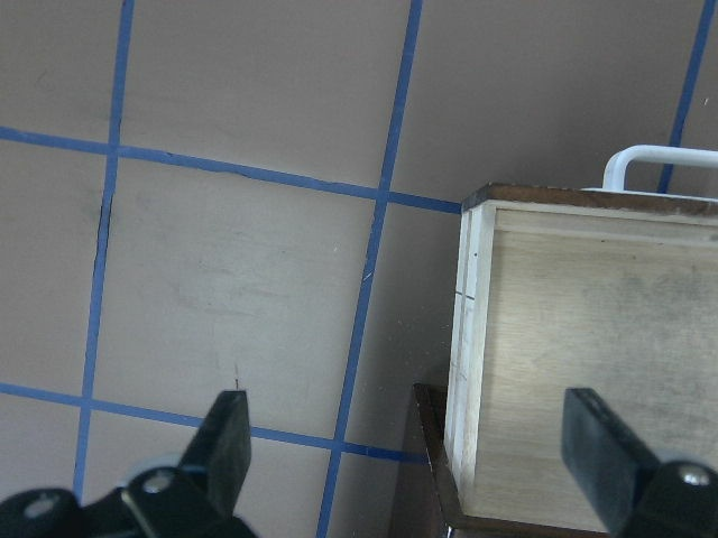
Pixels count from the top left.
the spot at [98, 450] distance from lens - 19.4 inches
camera-to-spot at [229, 356] distance - 18.9 inches
the spot at [238, 99] distance to camera - 17.8 inches
